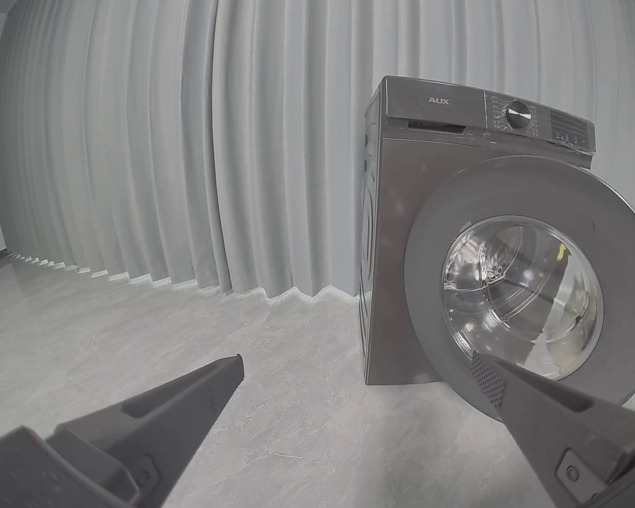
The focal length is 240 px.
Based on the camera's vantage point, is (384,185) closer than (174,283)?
Yes

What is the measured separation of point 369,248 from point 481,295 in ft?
1.109

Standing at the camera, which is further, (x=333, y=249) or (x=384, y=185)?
(x=333, y=249)

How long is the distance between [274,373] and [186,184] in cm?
89.3

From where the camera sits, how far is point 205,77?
32.92 inches

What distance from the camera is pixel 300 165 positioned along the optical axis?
38.22 inches

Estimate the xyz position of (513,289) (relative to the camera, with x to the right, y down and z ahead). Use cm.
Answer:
(53.3, 10.8, 53.8)

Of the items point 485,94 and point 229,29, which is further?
point 229,29

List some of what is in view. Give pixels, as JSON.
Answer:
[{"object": "machine", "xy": [465, 187]}]

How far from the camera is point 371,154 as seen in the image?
1.864 ft

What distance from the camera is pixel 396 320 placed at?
1.940 feet

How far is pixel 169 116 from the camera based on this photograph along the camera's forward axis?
95.8 centimetres

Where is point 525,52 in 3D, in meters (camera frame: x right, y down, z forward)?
(0.881, -0.882, 0.604)

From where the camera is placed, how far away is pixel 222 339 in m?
0.957

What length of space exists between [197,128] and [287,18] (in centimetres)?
60.5

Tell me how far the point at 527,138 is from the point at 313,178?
786 millimetres

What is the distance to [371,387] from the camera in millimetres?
722

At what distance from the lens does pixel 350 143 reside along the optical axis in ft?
2.979
